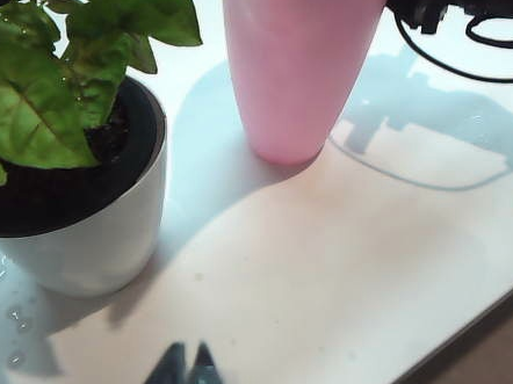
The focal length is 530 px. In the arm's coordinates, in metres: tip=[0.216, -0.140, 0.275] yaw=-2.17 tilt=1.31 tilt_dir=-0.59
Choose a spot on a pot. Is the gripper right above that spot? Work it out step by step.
Pot: at (81, 232)
Going straight down, the gripper lands: below the image
Gap right in the image ≈ -0.079 m
Gap up in the image ≈ 0.132 m
Image right, in the arm's axes = (cos(yaw), sin(yaw)) = (cos(-2.17), sin(-2.17)) = (-0.564, -0.826)
Image up, in the arm's axes = (-sin(yaw), cos(yaw)) = (0.826, -0.564)
Move = gap right × image right + gap up × image up = -0.079 × (-0.564, -0.826) + 0.132 × (0.826, -0.564) = (0.154, -0.009) m
Target = tip + move = (0.216, -0.140) + (0.154, -0.009) = (0.370, -0.149) m
Length of the move = √(0.154² + (-0.009)²) = 0.154 m
Lined up (within 0.02 m)? 0.154 ≥ 0.02, so no
